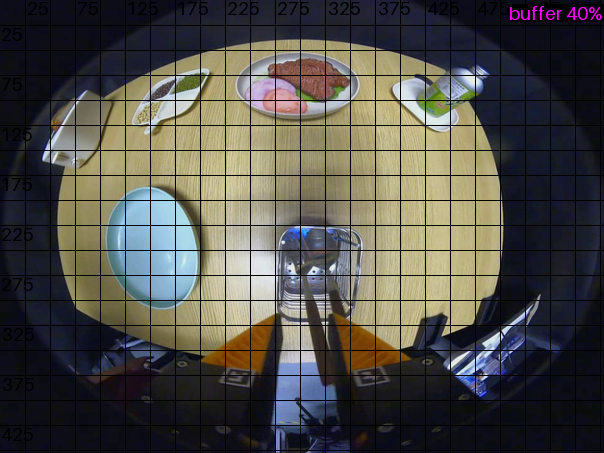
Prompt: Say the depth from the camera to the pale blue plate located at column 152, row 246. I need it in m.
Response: 0.266

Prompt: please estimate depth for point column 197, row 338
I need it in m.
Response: 0.274

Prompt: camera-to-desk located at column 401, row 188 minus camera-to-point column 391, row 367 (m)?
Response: 0.224

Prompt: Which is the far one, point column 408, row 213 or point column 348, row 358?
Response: point column 408, row 213

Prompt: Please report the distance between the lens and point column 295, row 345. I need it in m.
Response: 0.278

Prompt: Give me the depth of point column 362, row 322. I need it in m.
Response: 0.275

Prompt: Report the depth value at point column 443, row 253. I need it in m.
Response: 0.282

